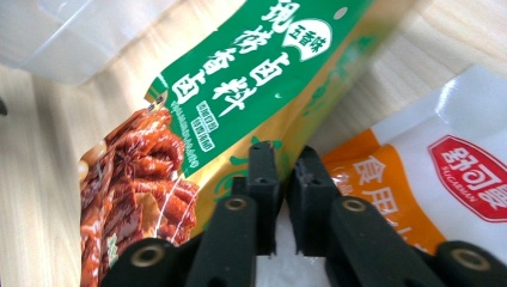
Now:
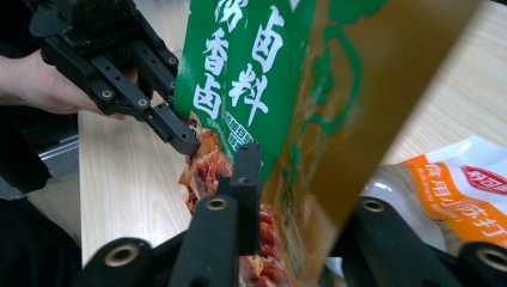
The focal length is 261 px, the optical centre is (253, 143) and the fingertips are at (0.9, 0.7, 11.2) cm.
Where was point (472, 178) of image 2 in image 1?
[450, 167]
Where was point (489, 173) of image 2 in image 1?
[483, 155]
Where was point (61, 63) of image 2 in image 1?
out of view
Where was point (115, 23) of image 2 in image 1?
out of view
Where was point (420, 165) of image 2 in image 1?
[345, 166]
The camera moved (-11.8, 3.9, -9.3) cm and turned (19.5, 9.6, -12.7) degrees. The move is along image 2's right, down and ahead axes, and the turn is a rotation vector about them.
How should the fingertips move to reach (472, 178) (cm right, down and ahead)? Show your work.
In image 1: (450, 167)
Lens distortion: small
Without the rotation = (450, 167) rotated by (-19.5, -9.6, 12.7) degrees = (387, 295)
Shift in y = 295 − 178 = 117 px
Pixels from centre = 295 − 143 = 152 px
Depth = (focal length × move down − pixels from centre × move ahead) / shift = (261 × 3.9 − 152 × (-9.3)) / 117 = (1017.9 − (-1413.6)) / 117 = 2431.5 / 117 = 20.8 cm
Right of the camera ≈ 17.7 cm
Down from the camera ≈ 2.8 cm
From the fingertips = (right, down, depth) − fingertips = (17.7, 2.8, 20.8) − (0.9, 0.7, 11.2) = (16.8, 2.1, 9.6) cm
Is that point where the fingertips would close? no
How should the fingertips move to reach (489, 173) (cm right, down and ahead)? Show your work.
In image 1: (483, 155)
Lens distortion: small
Without the rotation = (483, 155) rotated by (-19.5, -9.6, 12.7) degrees = (416, 288)
Shift in y = 288 − 173 = 115 px
Pixels from centre = 288 − 143 = 145 px
Depth = (focal length × move down − pixels from centre × move ahead) / shift = (261 × 3.9 − 145 × (-9.3)) / 115 = (1017.9 − (-1348.5)) / 115 = 2366.4 / 115 = 20.6 cm
Right of the camera ≈ 18.9 cm
Down from the camera ≈ 2.4 cm
From the fingertips = (right, down, depth) − fingertips = (18.9, 2.4, 20.6) − (0.9, 0.7, 11.2) = (18.0, 1.7, 9.4) cm
Is that point where the fingertips would close? no
